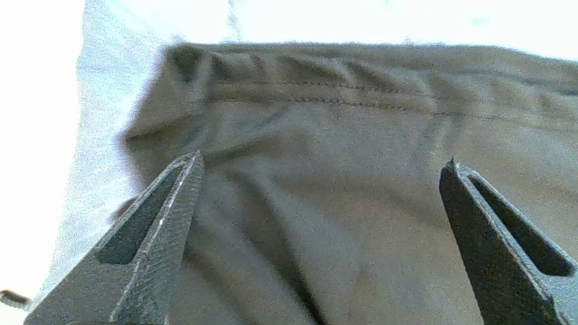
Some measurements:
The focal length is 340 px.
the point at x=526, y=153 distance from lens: 7.3 inches
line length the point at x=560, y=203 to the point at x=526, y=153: 1.5 inches
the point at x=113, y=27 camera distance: 6.4 inches
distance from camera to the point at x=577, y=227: 7.6 inches
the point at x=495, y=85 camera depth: 7.3 inches
